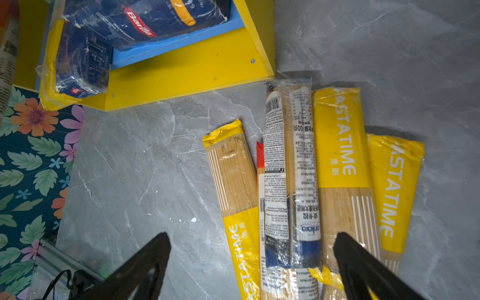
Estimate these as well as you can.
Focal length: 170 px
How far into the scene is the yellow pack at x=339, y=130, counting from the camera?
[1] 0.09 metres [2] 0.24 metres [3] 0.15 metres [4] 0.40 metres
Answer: [2] 0.24 metres
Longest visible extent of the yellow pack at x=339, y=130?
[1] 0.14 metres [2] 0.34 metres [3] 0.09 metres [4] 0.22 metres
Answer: [1] 0.14 metres
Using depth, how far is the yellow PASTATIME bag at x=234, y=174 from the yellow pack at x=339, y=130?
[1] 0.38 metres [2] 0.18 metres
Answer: [2] 0.18 metres
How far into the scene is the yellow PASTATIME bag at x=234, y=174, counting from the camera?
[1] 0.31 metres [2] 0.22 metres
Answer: [1] 0.31 metres
